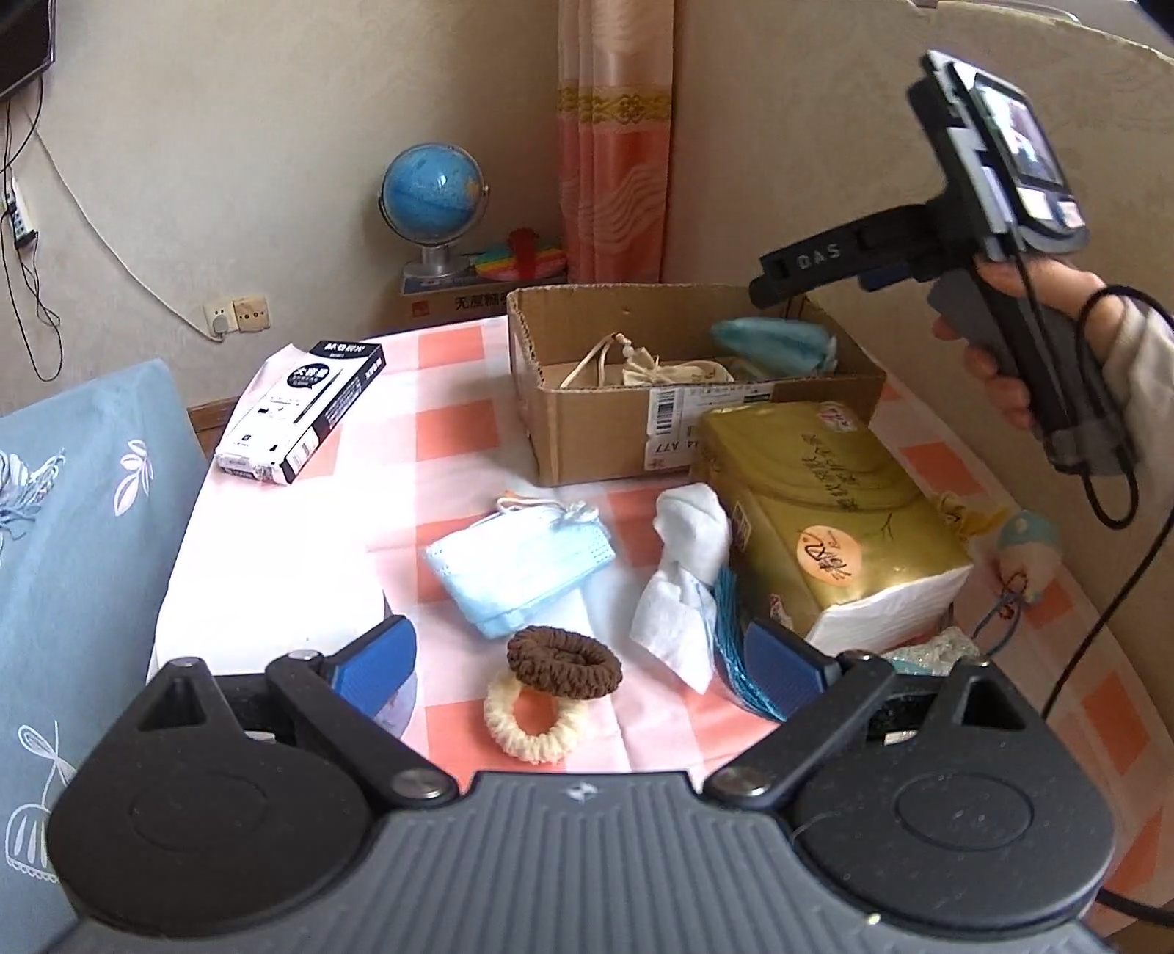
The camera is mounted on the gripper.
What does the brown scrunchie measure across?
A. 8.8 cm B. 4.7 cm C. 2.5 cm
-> B. 4.7 cm
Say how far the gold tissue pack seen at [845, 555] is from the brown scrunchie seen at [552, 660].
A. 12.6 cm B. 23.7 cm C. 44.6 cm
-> A. 12.6 cm
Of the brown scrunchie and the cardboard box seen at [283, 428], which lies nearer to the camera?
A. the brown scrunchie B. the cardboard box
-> A. the brown scrunchie
